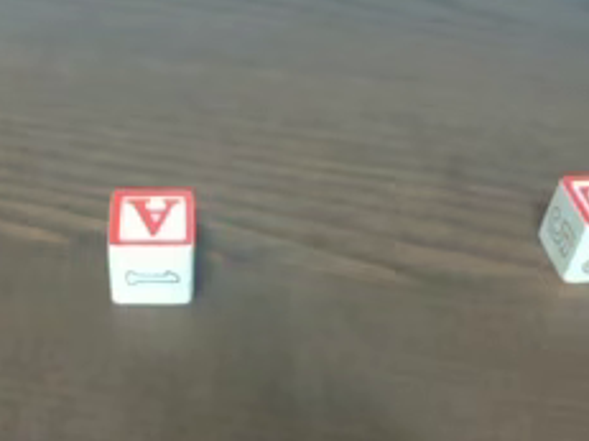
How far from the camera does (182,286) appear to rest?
29.8 cm

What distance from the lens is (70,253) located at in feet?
1.045

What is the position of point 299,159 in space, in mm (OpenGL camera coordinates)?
(1, 27, -377)

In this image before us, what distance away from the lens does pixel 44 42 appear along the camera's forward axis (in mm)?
429

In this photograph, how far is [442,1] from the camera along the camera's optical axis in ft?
1.651

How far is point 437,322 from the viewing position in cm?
31.1

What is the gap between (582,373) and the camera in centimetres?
30.1

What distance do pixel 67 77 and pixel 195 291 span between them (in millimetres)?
157

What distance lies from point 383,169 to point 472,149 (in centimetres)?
4.8

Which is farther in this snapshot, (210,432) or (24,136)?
(24,136)

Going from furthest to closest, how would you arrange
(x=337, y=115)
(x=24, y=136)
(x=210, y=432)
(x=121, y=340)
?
(x=337, y=115)
(x=24, y=136)
(x=121, y=340)
(x=210, y=432)

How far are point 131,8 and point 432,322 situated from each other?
26.3cm

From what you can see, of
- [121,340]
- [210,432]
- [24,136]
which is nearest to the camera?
[210,432]

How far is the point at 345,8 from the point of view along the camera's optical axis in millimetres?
487

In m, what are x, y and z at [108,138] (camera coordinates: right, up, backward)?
(-0.086, 0.037, -0.373)

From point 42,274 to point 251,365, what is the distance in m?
0.089

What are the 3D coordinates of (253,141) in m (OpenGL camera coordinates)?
(-0.020, 0.036, -0.384)

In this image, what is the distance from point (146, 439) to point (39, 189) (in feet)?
0.432

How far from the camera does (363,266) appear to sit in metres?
0.329

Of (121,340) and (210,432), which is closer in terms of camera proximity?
(210,432)

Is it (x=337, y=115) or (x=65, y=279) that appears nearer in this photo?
(x=65, y=279)

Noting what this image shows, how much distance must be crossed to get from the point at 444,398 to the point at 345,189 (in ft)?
0.366

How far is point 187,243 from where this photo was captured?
11.29 inches
